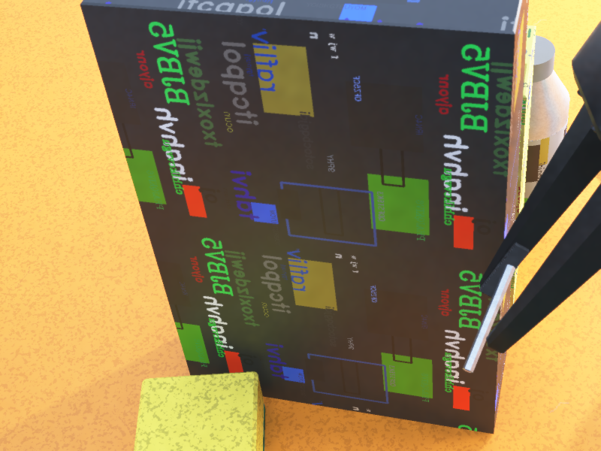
Tell me if the box @ (x=326, y=188) is beyond 100 centimetres from the camera. nope
How far back from the lens is point (x=5, y=373)? Tell me briefly. Looks like 64.7 centimetres.
How much is the distance from point (x=349, y=14) to the box @ (x=326, y=188)? Tell me briefly. Roughly 9.4 centimetres.
Is distance camera to point (x=416, y=395) smaller than 20 centimetres? nope
